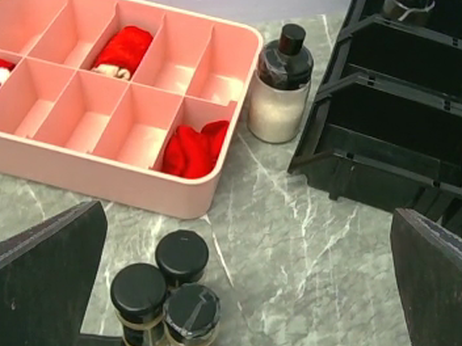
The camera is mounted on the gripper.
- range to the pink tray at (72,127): 22 inches
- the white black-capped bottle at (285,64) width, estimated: 2 inches
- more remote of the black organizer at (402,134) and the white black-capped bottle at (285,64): The black organizer
